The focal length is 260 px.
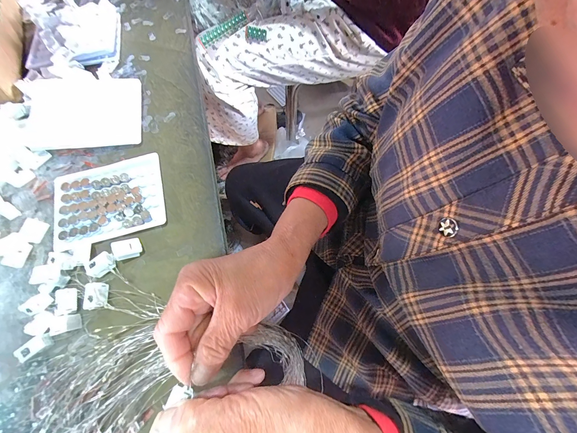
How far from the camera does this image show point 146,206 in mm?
310

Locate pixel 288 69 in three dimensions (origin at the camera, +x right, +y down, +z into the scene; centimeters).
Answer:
(0.0, -34.0, 59.8)

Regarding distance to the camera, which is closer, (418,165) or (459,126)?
(459,126)

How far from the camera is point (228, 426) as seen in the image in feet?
0.529

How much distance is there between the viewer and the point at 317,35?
55.4cm

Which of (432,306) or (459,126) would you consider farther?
(432,306)

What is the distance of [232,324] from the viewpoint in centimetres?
18.7

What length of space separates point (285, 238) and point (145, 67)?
1.180ft

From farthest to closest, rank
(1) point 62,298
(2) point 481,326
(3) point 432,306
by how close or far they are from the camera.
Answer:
(1) point 62,298, (3) point 432,306, (2) point 481,326

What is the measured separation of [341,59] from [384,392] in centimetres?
64.2

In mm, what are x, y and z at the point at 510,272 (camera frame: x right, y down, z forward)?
(146, 37, 170)

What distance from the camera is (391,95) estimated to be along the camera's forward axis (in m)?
0.231

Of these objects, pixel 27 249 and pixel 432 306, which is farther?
pixel 27 249

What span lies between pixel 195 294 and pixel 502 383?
0.204 meters

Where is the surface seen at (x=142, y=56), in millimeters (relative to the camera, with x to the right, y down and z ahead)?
(-224, -246, 397)

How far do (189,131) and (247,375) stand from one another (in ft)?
0.975

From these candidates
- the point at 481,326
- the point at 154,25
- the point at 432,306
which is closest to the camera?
the point at 481,326

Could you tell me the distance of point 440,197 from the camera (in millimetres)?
191

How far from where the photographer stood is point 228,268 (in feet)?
0.647

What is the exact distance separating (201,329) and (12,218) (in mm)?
305

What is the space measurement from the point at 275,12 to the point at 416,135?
0.567 m

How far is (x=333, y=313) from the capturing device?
1.213 ft

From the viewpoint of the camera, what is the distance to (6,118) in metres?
0.337
